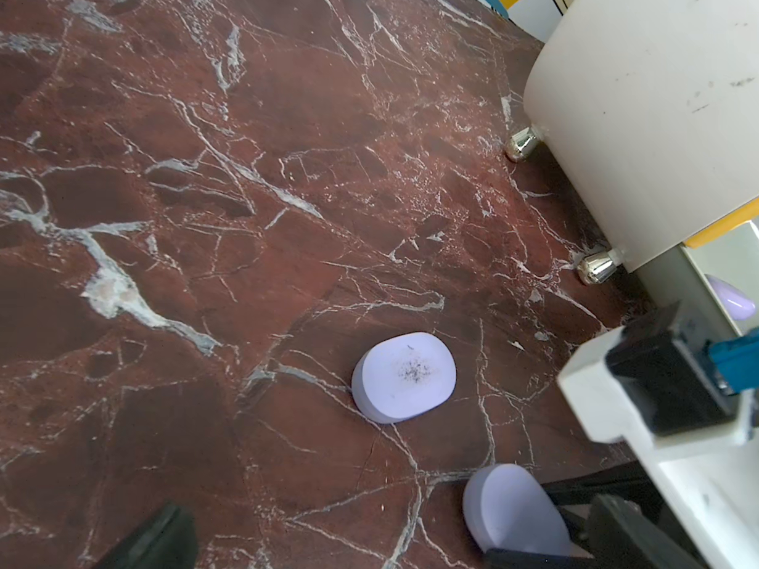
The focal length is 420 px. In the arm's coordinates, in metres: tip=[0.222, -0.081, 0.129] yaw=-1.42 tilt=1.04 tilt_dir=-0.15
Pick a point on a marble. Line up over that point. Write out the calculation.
Marble: pixel (155, 173)
Where the gripper would land: (271, 518)
Error right in the picture ≈ -0.088 m
Error up in the picture ≈ 0.163 m
Picture right, in the arm's axes = (cos(yaw), sin(yaw)) = (cos(-1.42), sin(-1.42)) = (0.150, -0.989)
Picture up, in the arm's axes = (-sin(yaw), cos(yaw)) = (0.989, 0.150)
Move = error right × picture right + error up × picture up = -0.088 × (0.150, -0.989) + 0.163 × (0.989, 0.150) = (0.148, 0.111) m
Goal = tip + move = (0.222, -0.081) + (0.148, 0.111) = (0.370, 0.030) m
Length of the move = √(0.148² + 0.111²) = 0.185 m
Lined up before the move (within 0.02 m)? 0.185 ≥ 0.02, so no
